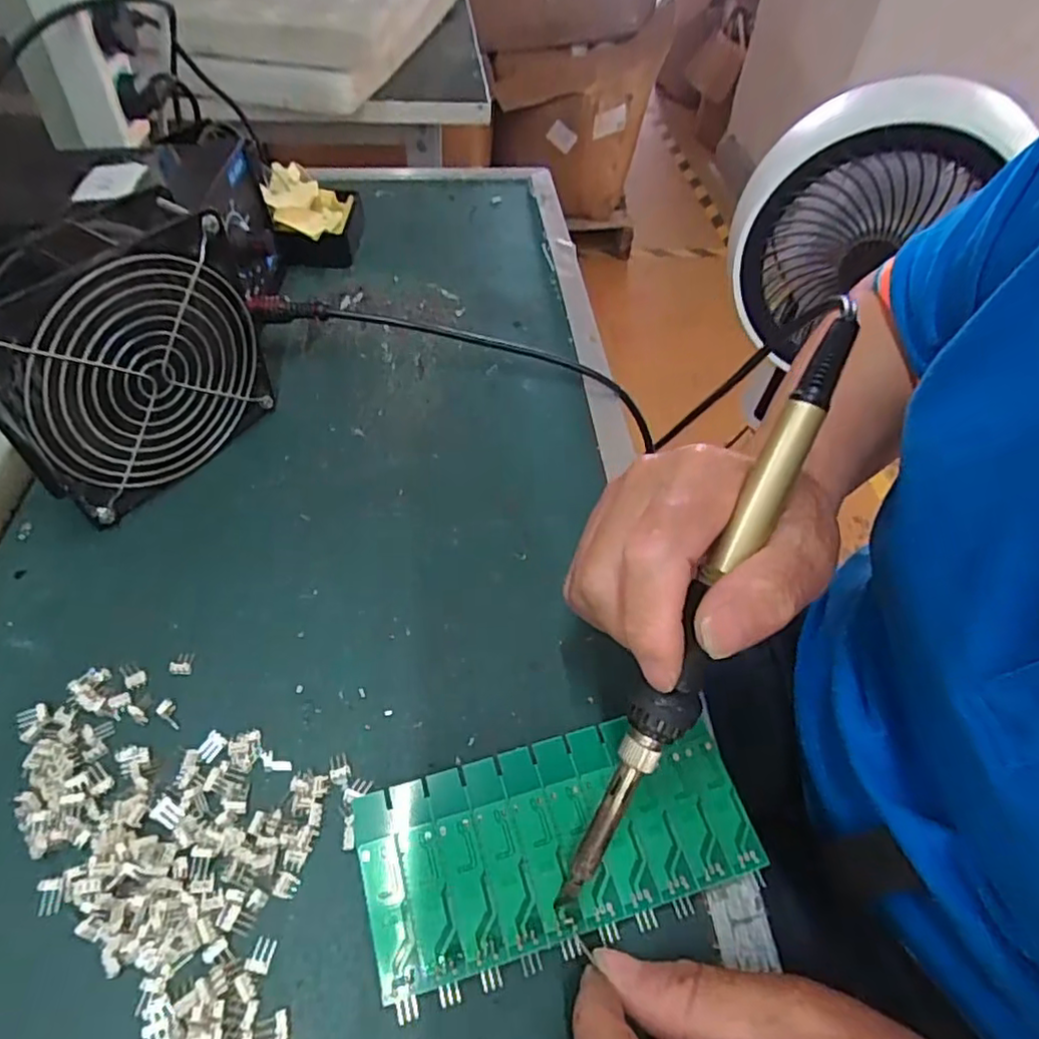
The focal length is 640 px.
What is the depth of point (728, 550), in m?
0.199
